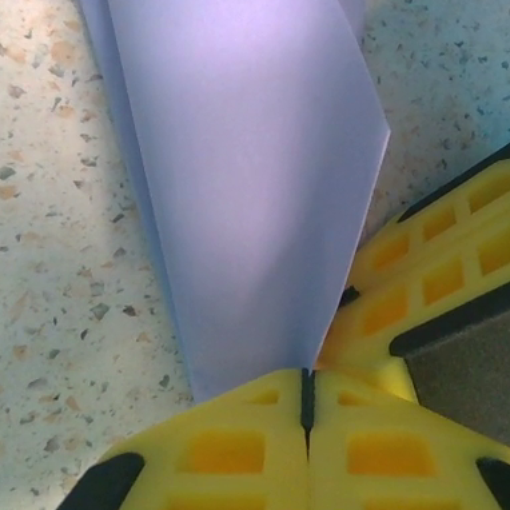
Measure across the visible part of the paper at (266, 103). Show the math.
True size ≈ 5.7 cm
Opposite edges: (121, 145), (368, 74)
Size in the image = √((368 - 121)² + (145 - 74)²) = 257 px
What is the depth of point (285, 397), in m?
0.08
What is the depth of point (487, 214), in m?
0.09
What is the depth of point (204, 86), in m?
0.10
